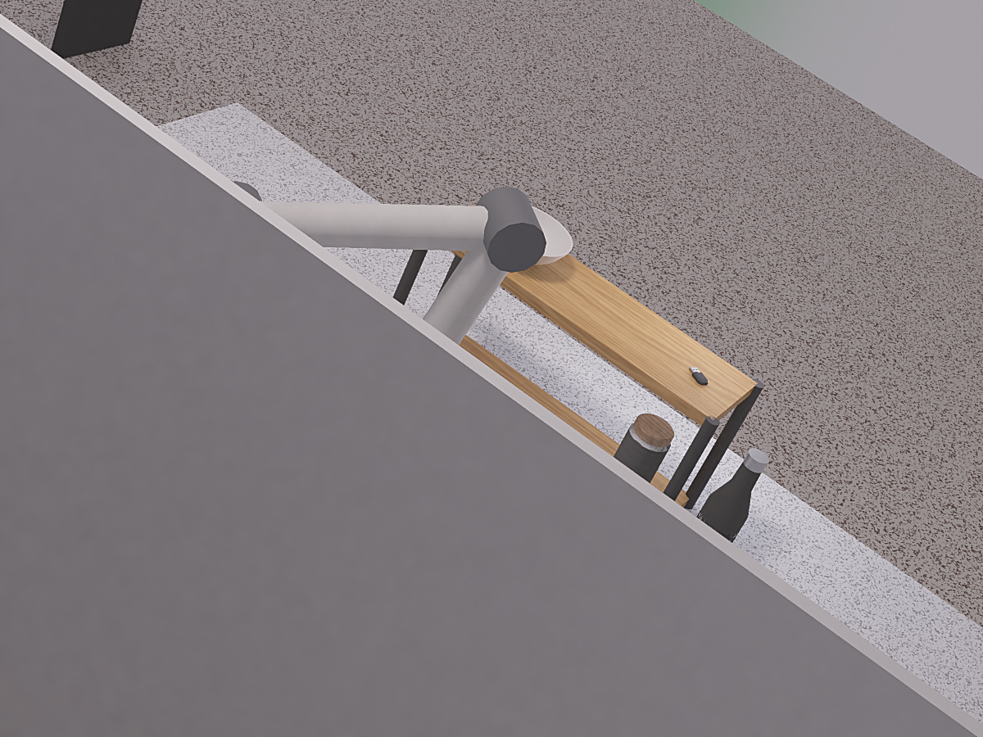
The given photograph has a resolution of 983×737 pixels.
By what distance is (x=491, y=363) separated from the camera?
2.672 meters

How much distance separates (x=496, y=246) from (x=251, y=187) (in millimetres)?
365

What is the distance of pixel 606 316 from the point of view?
2466mm

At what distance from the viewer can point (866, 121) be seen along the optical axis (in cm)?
647.0

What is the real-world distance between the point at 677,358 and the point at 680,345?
3.8 cm

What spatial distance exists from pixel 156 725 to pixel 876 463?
2867mm

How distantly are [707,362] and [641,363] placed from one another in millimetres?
122

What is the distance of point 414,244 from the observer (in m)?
2.315

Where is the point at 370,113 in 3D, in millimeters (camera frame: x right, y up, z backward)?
(-343, 725, -4995)

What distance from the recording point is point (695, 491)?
2576 millimetres

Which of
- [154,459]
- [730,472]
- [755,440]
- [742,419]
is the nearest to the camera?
[154,459]

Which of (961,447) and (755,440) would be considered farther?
(961,447)

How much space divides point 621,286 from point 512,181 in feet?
1.616

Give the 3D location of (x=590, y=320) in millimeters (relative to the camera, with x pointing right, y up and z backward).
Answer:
(137, 67, -2440)

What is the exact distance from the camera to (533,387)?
266.3 cm

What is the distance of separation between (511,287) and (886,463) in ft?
7.638

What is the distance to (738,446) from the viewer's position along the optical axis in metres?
4.318

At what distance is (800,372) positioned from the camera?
4744mm

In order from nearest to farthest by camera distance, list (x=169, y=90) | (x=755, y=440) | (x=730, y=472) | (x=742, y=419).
(x=742, y=419)
(x=730, y=472)
(x=755, y=440)
(x=169, y=90)

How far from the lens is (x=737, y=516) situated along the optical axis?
2358 millimetres

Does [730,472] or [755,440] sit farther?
[755,440]

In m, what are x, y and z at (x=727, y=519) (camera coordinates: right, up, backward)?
(0.317, -0.203, -2.357)

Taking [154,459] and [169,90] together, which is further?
[169,90]
